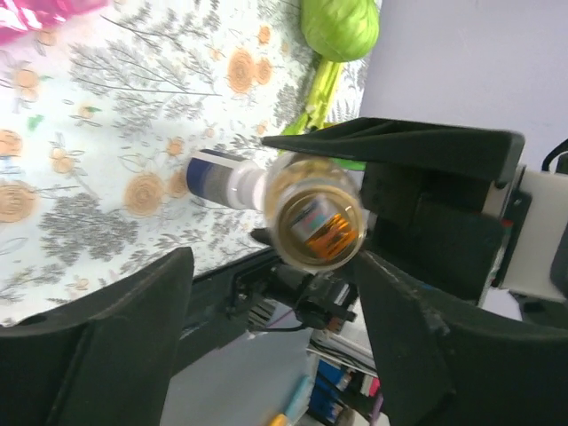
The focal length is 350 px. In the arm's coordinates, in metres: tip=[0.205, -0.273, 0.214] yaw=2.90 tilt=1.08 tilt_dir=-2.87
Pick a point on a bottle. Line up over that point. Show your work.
Bottle: pixel (232, 181)
Going straight down, the gripper lands at: (41, 179)
Gap right in the image: about 0.126 m
Gap up in the image: about -0.026 m
Image right, in the arm's axes = (cos(yaw), sin(yaw)) = (cos(2.90), sin(2.90)) = (-0.971, 0.239)
Image up, in the arm's axes = (-sin(yaw), cos(yaw)) = (-0.239, -0.971)
Move = gap right * image right + gap up * image up = 0.126 * (-0.971, 0.239) + (-0.026) * (-0.239, -0.971) = (-0.116, 0.055) m
New position = tip + move = (0.205, -0.273) + (-0.116, 0.055) = (0.089, -0.218) m
Distance to move = sqrt((-0.116)^2 + 0.055^2) = 0.128 m
Lined up already (within 0.02 m)? 0.128 >= 0.02, so no
